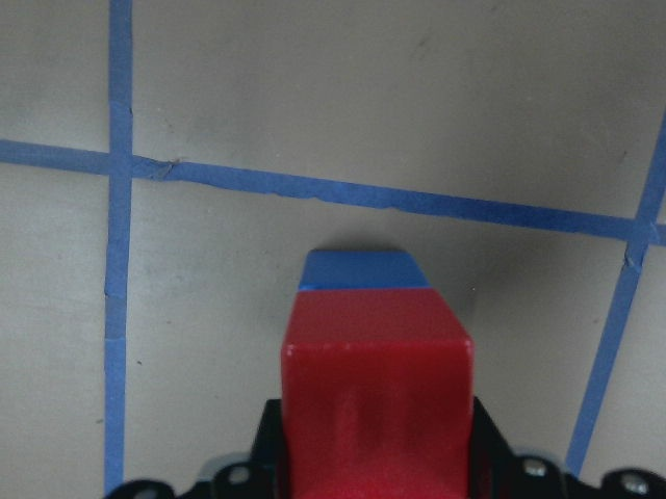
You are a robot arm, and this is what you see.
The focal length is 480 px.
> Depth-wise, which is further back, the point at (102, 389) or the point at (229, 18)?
The point at (102, 389).
